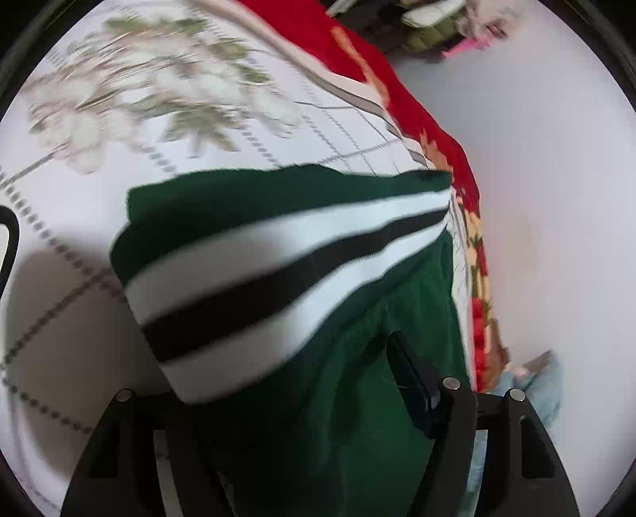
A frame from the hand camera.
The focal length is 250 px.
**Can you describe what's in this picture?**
A black gripper is over a piece of dark green fabric with white and black stripes, lying on a white quilted surface with a floral print, with a red patterned fabric beyond it.

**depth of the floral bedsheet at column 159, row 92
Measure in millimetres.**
84 mm, roughly.

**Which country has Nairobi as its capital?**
Kenya

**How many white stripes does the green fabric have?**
Two

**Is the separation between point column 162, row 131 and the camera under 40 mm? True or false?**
false

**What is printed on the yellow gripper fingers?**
The gripper fingers are black, not yellow.

